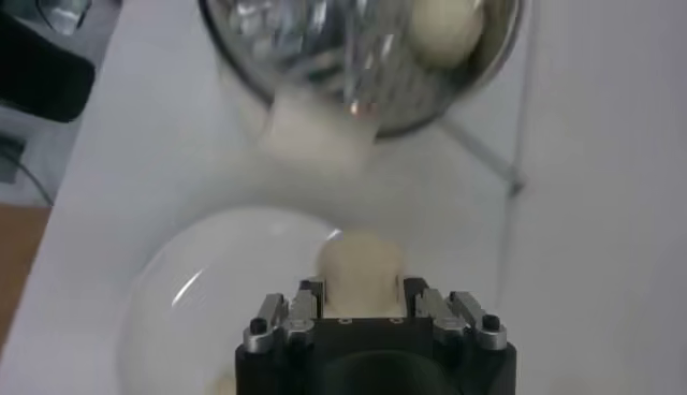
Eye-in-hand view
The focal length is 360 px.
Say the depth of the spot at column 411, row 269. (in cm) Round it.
The camera is 50 centimeters from the spot at column 411, row 269.
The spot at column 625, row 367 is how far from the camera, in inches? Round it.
It's roughly 23 inches from the lens.
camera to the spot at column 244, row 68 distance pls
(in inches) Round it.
12 inches.
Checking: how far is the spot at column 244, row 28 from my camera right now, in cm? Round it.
Somewhere near 31 centimeters.
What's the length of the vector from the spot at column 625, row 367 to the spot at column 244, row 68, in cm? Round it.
Looks like 71 centimeters.
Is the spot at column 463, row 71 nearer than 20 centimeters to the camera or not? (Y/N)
N.
